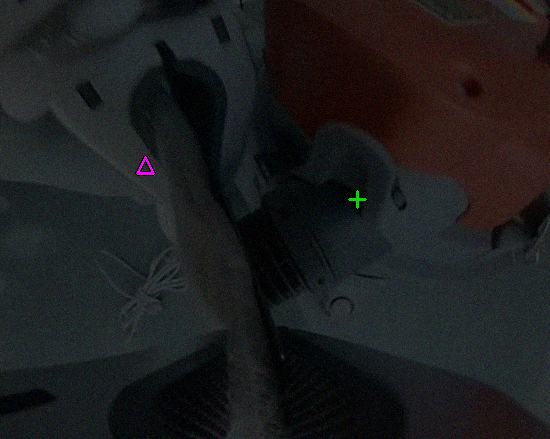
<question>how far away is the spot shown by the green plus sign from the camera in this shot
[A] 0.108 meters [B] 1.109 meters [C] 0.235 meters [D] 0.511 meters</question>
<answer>[A]</answer>
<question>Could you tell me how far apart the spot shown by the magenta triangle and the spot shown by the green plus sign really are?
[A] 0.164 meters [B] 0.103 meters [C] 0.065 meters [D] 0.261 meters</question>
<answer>[B]</answer>
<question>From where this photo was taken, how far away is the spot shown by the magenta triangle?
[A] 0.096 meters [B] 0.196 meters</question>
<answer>[A]</answer>
